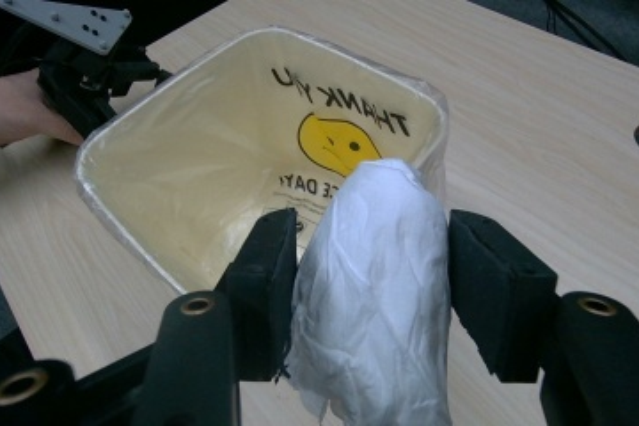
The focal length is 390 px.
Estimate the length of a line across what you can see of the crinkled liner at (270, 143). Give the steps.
Real size ≈ 18.2 cm
Edge pixels: (94, 211), (429, 83)
Size in the image = √((429 - 94)² + (211 - 83)²) = 359 px
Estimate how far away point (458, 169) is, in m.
0.36
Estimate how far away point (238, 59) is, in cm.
26.0
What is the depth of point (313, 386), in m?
0.09
